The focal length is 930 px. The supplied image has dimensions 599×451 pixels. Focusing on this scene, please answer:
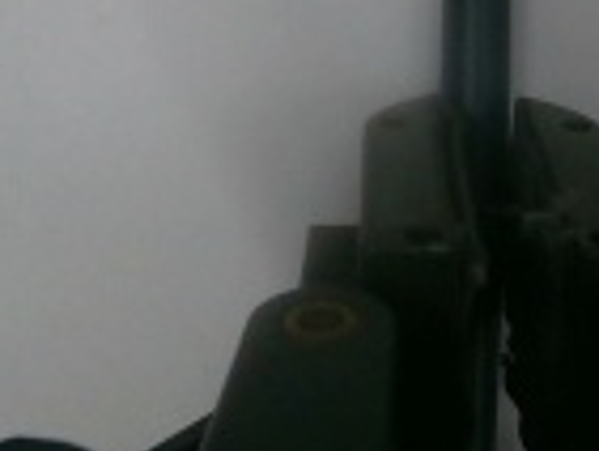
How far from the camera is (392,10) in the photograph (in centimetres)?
10.7

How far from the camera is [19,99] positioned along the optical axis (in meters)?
0.110

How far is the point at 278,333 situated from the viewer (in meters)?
0.070

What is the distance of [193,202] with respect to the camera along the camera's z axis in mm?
110

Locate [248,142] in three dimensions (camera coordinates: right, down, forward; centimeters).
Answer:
(-0.6, -1.0, 10.9)

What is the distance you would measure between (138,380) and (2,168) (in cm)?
2.9

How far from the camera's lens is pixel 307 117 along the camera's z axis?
0.109 m

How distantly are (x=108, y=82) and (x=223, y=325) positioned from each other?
3.1 centimetres

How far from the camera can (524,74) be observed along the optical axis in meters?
0.102

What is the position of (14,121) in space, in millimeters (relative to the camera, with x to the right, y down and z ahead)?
(-33, -12, 110)

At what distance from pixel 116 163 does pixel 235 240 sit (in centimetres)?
1.6

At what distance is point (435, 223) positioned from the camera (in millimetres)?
73

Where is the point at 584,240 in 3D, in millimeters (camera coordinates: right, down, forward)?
(22, 1, 70)

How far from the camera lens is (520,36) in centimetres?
10.4

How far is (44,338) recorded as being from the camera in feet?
0.367
